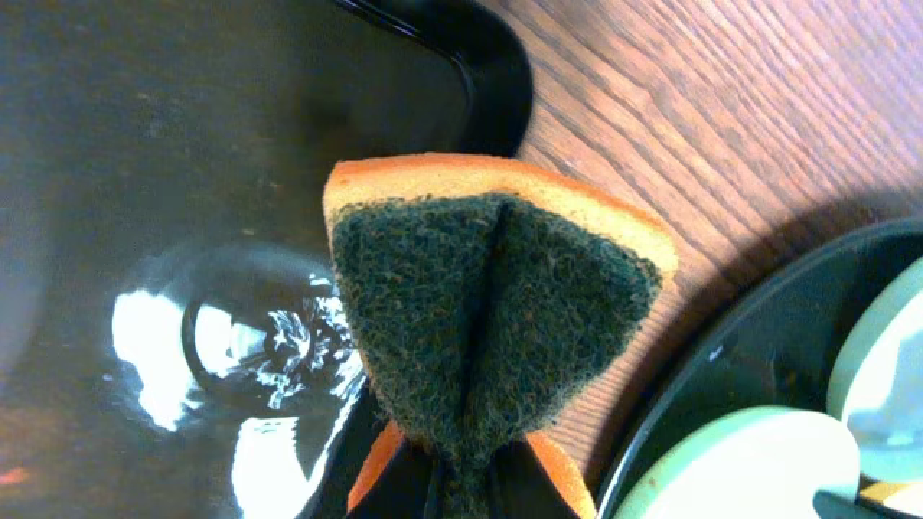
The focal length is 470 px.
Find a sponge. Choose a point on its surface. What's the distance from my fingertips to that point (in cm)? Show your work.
Where the fingertips would meet: at (460, 426), depth ≈ 9.5 cm
Sponge: at (501, 267), depth ≈ 7.0 cm
Forward = object depth - fingertip depth = 7.0 - 9.5 = -2.5 cm
Right of the fingertips ≈ 0.6 cm
Down from the fingertips ≈ -3.3 cm
Distance = sqrt(forward^2 + right^2 + down^2) = sqrt((-2.5)^2 + 0.6^2 + (-3.3)^2) = 4.2 cm
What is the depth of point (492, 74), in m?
0.154
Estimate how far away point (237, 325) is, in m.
0.169
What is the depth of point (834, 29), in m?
0.220
